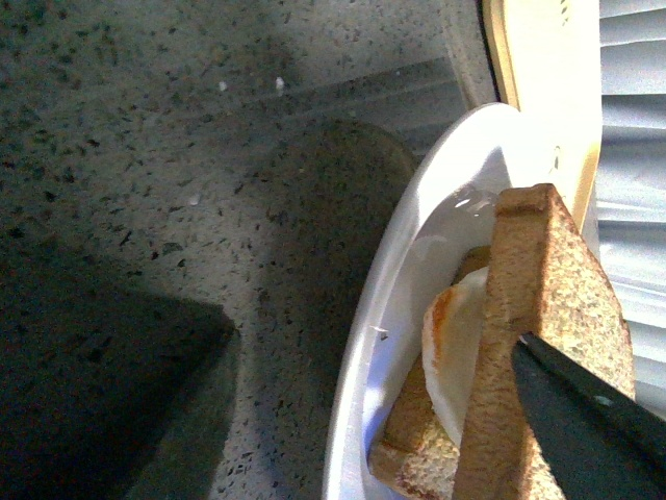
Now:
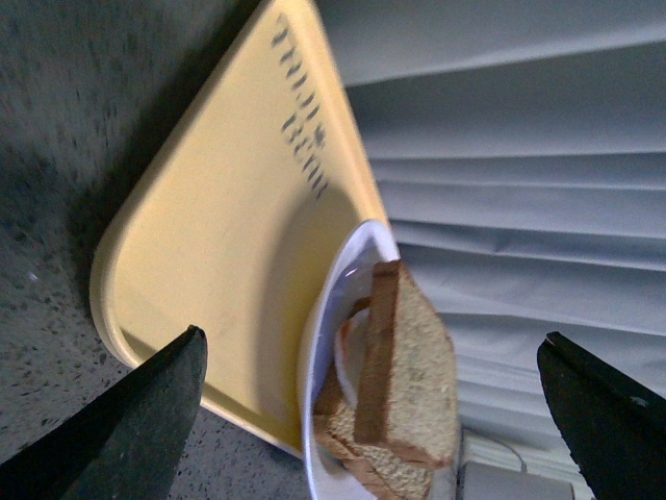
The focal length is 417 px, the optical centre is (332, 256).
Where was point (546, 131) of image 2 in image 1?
out of view
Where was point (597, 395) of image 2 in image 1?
on the gripper
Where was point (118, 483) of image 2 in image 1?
on the gripper
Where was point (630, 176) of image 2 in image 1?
out of view
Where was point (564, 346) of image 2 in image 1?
on the gripper
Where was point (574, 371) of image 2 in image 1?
on the gripper
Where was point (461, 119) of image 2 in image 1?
out of view
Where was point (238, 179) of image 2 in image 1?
out of view
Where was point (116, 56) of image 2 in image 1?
out of view
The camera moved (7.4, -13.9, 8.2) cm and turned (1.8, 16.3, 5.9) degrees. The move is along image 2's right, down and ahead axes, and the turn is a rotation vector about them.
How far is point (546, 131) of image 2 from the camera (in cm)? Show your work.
Same point in image 1: out of view, so can't triangulate
Estimated depth ≈ 30.0 cm
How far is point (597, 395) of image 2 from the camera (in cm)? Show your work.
Same point in image 1: it moves with the camera, so can't triangulate
Estimated depth ≈ 8.0 cm
